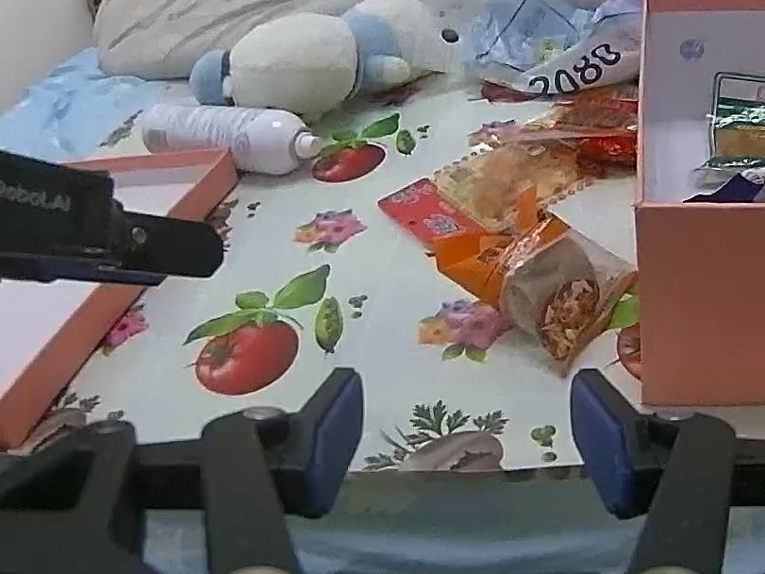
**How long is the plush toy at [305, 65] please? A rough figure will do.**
Roughly 266 mm.

